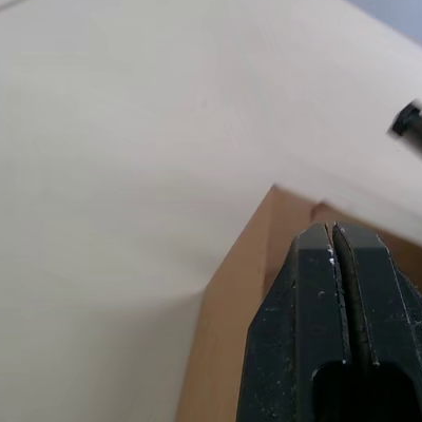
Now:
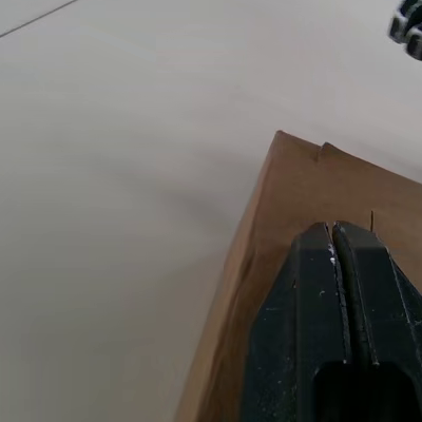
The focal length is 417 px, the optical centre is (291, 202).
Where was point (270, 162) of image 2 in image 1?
[271, 226]
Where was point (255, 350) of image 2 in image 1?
on the gripper
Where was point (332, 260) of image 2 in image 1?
on the gripper
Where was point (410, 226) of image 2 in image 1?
hidden
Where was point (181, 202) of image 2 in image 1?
[157, 242]
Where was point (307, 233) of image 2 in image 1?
on the gripper
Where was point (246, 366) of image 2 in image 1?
on the gripper
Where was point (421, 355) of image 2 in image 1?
on the gripper
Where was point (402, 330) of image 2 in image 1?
on the gripper
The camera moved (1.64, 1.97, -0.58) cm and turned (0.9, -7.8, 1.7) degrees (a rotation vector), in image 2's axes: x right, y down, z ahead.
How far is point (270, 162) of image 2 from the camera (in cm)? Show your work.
Match in image 1: (271, 226)
Lens distortion: small
Corrected for the turn = (271, 226) rotated by (-0.9, 7.8, -1.7) degrees = (329, 232)
Shift in y = 232 - 162 = 70 px
Pixels from centre = 232 - 202 = 30 px
Depth = (focal length * move down - pixels from centre * move ahead) / shift = (417 * 1.97 - 30 * (-0.58)) / 70 = (821.49 - (-17.4)) / 70 = 838.89 / 70 = 12.0 cm
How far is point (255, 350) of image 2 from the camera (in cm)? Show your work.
Match in image 1: it moves with the camera, so can't triangulate
Depth ~ 6.0 cm
